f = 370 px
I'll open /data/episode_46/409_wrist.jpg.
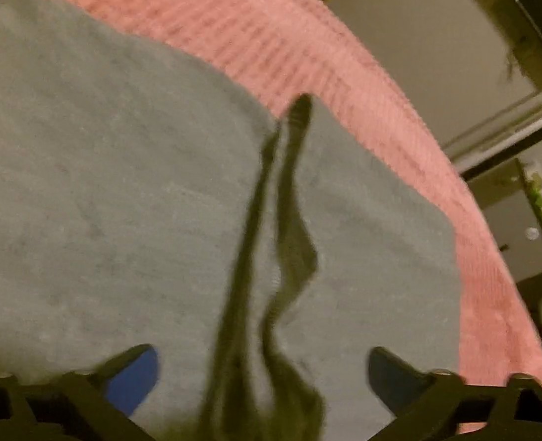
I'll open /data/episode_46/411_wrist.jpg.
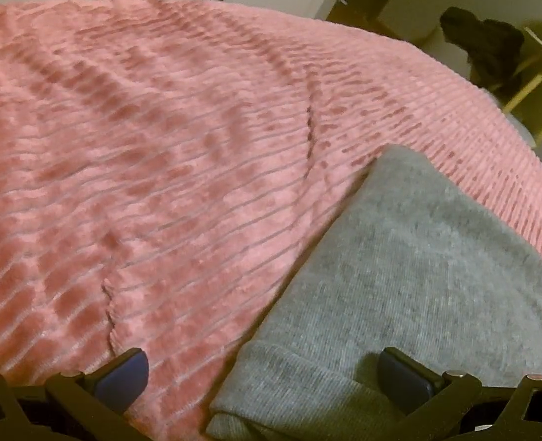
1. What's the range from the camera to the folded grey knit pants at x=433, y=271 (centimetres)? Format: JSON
{"answer_cm": 19.9}
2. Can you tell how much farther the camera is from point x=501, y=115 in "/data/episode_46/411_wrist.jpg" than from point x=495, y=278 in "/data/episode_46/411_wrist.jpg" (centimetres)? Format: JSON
{"answer_cm": 35.8}
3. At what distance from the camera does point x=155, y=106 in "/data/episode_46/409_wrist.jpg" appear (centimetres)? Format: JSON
{"answer_cm": 19.9}
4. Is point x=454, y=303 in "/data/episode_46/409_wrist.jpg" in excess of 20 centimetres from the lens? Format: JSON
{"answer": true}
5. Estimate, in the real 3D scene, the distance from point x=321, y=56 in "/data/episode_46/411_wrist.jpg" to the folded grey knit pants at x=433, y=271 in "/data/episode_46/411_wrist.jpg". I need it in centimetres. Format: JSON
{"answer_cm": 28.5}
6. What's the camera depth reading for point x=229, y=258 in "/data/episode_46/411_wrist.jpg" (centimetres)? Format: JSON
{"answer_cm": 19.8}
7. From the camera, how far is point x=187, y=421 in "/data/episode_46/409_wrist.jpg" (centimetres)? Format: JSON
{"answer_cm": 13.9}
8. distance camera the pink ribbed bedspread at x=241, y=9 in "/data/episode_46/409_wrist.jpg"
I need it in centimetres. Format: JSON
{"answer_cm": 31.1}
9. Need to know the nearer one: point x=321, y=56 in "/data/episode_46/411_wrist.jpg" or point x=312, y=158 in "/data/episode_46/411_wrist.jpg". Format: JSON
{"answer": "point x=312, y=158 in \"/data/episode_46/411_wrist.jpg\""}
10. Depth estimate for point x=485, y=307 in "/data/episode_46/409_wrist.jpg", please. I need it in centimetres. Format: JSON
{"answer_cm": 37.4}
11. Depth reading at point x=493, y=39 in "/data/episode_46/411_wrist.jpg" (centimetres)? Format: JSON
{"answer_cm": 139.8}
